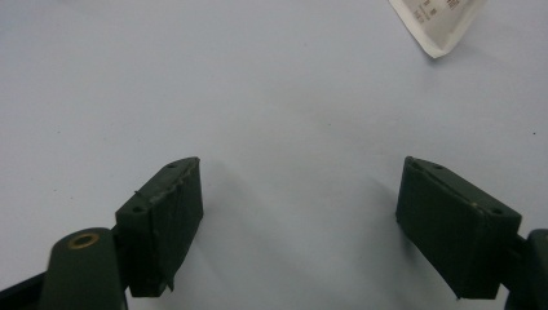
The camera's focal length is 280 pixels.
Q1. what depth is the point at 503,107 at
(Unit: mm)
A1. 127 mm

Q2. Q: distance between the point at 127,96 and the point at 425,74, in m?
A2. 0.144 m

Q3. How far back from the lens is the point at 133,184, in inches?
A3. 4.4 in

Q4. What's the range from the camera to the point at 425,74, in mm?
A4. 137 mm

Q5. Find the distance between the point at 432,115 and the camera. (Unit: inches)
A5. 4.9 in

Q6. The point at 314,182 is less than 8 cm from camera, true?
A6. no

